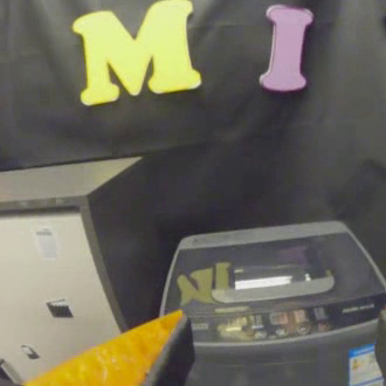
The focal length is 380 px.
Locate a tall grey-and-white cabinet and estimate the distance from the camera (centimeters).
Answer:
[29,277], 55.9 centimeters

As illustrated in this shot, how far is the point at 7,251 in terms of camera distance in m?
0.559

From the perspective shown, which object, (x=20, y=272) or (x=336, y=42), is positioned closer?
(x=20, y=272)

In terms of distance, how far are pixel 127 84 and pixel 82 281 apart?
1.707 feet

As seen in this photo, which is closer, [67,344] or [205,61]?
[67,344]

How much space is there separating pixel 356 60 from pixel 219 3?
35.7cm

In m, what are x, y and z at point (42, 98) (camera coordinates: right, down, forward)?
(-0.394, -0.257, 0.874)

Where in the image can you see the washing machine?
(281, 353)

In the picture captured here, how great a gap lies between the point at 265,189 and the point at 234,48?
0.384m

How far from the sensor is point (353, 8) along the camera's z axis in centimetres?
73.5

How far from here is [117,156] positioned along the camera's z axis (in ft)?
2.927

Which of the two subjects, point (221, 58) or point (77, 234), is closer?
point (77, 234)

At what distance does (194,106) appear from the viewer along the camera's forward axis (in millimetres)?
840

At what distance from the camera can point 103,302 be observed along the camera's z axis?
55.2 centimetres

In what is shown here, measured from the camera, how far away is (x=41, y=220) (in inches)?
20.96

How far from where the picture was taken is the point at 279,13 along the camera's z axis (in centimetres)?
75.6

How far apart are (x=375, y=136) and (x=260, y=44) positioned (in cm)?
37.3

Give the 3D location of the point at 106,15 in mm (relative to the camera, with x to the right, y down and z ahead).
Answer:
(-233, -469, 794)

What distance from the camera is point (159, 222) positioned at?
0.929m
